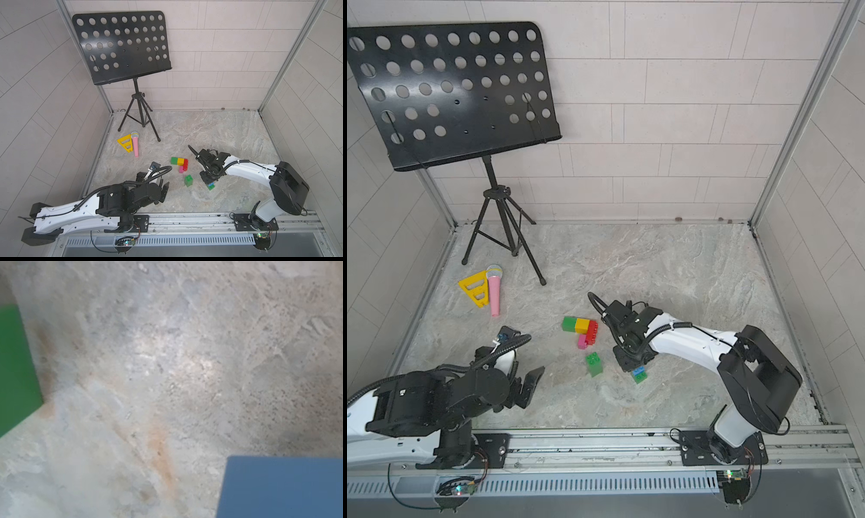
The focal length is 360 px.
The image puts the point at (13, 358) at a depth of 12.5cm.
In this photo, of the point at (21, 428) and the point at (293, 442), the more distant one is the point at (21, 428).
Weighing the blue brick seen at (293, 495) against the point at (134, 362) for camera distance, the nearer is the blue brick seen at (293, 495).
The estimated depth of the point at (262, 488) from the camera is 8.3cm.
From the point at (146, 432) to the blue brick seen at (293, 495) it is 6.2cm.
In the real scene, the point at (24, 391) and the point at (21, 428) are separated by 2.0cm, point to point.
Looking through the camera, the point at (24, 391) is about 12.9cm away.
The distance from the camera to the point at (146, 432) is 13.0cm.
